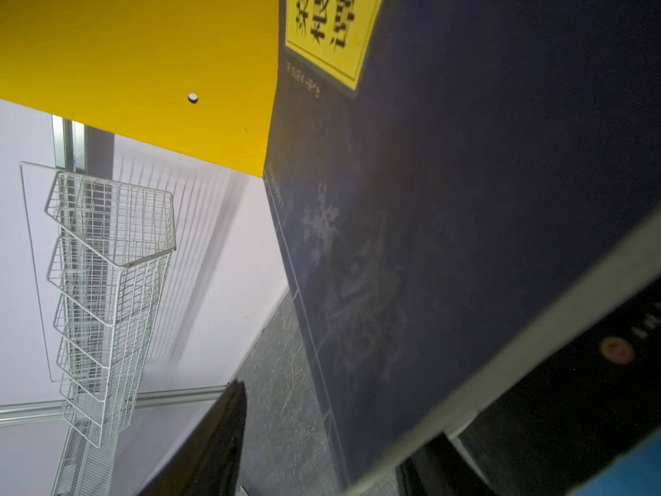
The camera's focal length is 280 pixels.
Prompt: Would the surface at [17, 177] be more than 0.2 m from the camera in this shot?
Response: yes

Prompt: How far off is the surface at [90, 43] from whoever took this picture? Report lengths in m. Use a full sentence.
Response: The distance from the camera to the surface at [90, 43] comes out to 0.141 m.

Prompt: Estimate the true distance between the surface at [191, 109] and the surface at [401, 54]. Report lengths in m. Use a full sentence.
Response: The 3D distance between the surface at [191, 109] and the surface at [401, 54] comes to 0.148 m.

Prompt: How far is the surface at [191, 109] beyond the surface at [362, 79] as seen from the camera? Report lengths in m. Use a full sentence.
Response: The distance from the camera to the surface at [191, 109] minus the distance to the surface at [362, 79] comes out to 0.081 m.

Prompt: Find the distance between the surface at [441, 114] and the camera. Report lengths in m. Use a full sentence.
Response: The picture puts the surface at [441, 114] at a depth of 0.063 m.

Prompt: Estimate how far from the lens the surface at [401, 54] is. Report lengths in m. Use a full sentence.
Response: From the lens, the surface at [401, 54] is about 0.076 m away.

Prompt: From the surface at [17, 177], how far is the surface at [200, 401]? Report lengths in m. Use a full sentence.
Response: A straight line from the surface at [17, 177] to the surface at [200, 401] would be 0.810 m long.

